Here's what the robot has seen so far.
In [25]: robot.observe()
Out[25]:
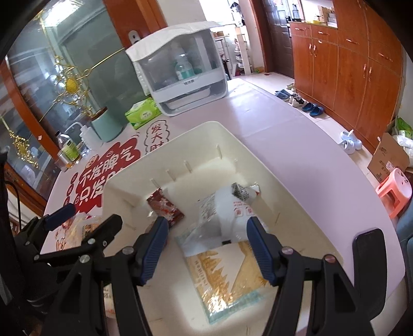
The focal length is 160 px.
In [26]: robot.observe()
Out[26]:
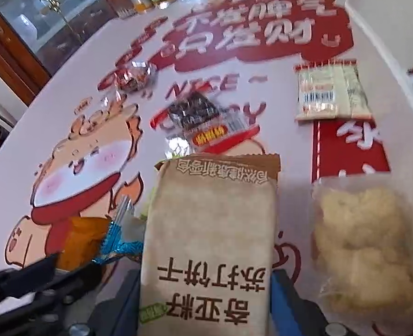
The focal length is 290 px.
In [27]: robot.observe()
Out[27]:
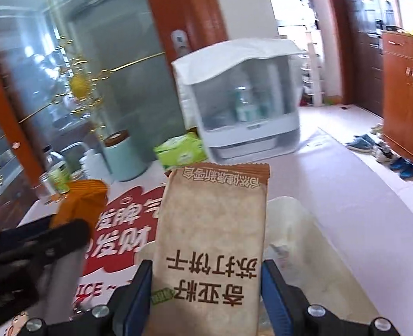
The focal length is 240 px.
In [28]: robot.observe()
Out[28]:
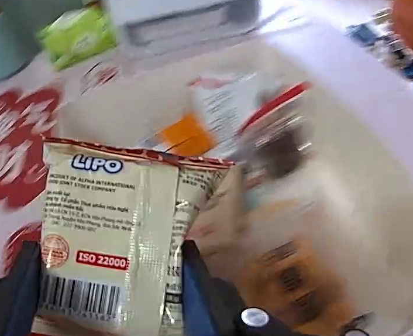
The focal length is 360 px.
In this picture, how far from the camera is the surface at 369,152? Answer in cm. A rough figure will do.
27 centimeters
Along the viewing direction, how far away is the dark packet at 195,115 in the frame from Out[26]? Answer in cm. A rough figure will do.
27 centimeters
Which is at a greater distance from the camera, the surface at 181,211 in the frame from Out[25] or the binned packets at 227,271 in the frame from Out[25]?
the surface at 181,211 in the frame from Out[25]
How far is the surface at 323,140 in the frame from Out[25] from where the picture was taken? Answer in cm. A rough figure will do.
28 centimeters
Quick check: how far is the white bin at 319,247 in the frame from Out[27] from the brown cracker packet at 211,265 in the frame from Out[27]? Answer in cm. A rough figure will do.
22 centimeters
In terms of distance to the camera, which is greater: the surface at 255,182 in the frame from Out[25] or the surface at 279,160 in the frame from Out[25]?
the surface at 279,160 in the frame from Out[25]
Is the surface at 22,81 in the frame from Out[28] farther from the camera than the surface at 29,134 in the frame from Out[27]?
no
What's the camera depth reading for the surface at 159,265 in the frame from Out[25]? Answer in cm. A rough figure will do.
23 centimeters
